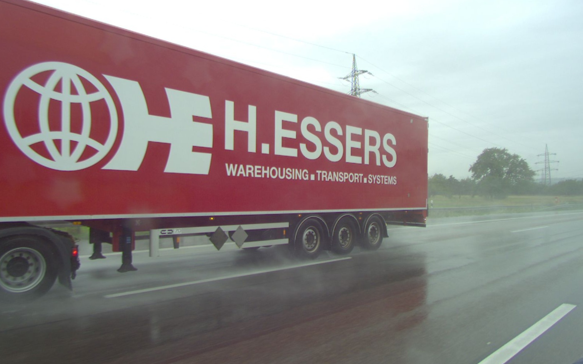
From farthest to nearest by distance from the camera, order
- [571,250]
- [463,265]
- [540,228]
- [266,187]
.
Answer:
[540,228] > [571,250] > [463,265] > [266,187]

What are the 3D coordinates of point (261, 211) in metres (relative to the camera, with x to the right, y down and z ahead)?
(-0.62, 0.58, 7.75)

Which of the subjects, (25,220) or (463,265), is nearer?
(25,220)

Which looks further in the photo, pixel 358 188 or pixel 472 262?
pixel 358 188

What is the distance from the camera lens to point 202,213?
22.2 feet

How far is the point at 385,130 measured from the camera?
11.1 m

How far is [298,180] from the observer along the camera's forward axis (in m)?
8.47

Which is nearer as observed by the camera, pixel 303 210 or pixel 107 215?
pixel 107 215

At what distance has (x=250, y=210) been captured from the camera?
24.8ft

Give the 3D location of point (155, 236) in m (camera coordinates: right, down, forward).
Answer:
(-3.22, 1.23, 8.75)

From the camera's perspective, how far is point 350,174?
32.5 ft

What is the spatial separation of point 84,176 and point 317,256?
5.43m

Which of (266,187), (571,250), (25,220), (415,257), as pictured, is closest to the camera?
(25,220)

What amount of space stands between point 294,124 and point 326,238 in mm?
2781

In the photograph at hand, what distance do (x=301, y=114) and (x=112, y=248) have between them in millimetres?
4857

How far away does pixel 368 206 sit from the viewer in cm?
1051

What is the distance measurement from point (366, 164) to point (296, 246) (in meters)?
3.42

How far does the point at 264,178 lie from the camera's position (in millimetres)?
7932

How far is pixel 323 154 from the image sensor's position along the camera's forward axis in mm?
9229

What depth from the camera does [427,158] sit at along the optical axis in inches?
505

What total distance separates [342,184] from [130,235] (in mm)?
5134

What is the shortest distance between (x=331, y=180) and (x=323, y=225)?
3.50 ft

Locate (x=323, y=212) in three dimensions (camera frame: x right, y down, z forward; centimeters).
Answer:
(75, 71, 923)
